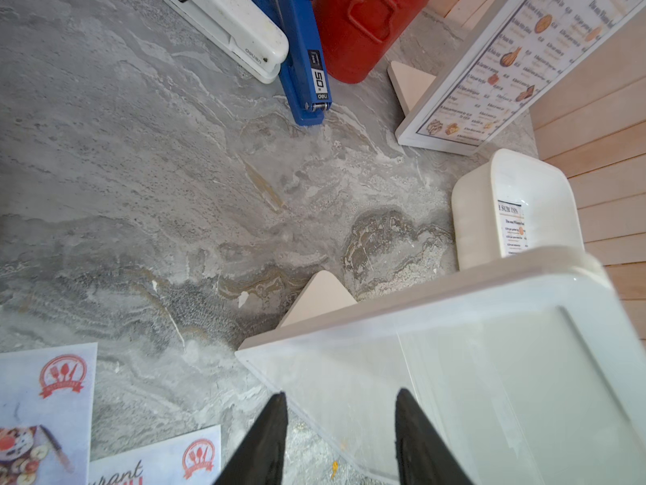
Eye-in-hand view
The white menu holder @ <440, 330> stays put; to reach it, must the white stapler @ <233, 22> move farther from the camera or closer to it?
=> closer
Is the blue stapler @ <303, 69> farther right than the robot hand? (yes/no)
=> no
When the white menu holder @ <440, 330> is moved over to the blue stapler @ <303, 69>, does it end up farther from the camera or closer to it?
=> farther
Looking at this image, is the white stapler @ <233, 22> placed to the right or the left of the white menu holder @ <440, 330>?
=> left
